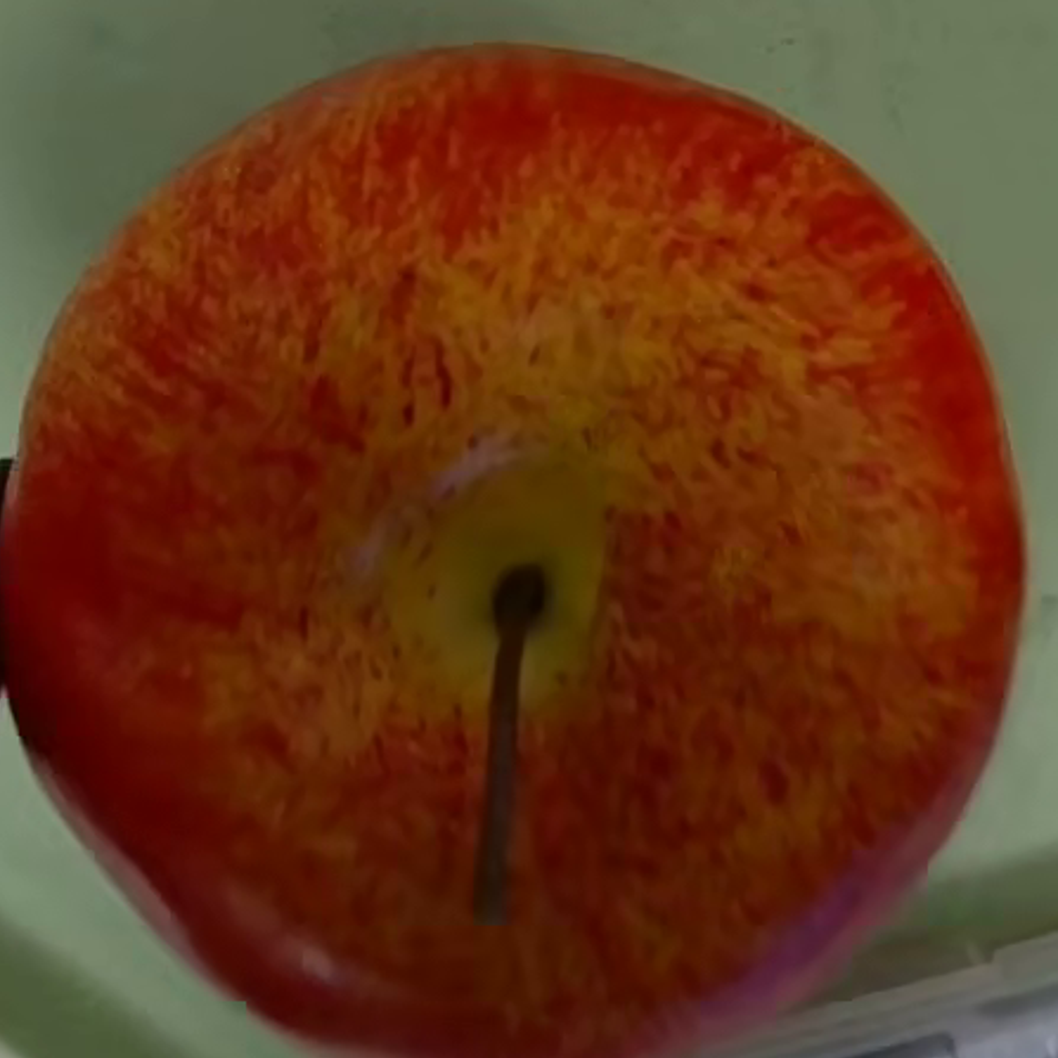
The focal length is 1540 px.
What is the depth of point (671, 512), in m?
0.088
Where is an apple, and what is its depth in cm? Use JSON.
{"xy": [510, 521], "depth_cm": 8.8}
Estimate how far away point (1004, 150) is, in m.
0.153
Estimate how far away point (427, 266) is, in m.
0.085
